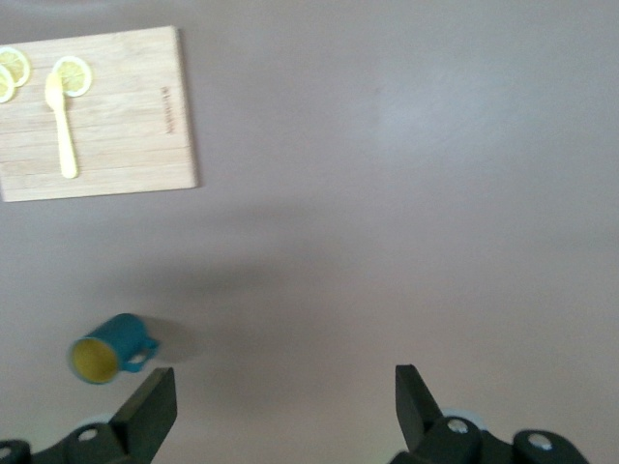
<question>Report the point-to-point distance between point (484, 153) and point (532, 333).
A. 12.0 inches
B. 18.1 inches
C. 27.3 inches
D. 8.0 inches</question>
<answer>A. 12.0 inches</answer>
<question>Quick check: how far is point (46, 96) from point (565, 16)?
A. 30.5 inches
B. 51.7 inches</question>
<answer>A. 30.5 inches</answer>
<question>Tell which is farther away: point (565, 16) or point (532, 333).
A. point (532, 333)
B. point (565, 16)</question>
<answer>A. point (532, 333)</answer>
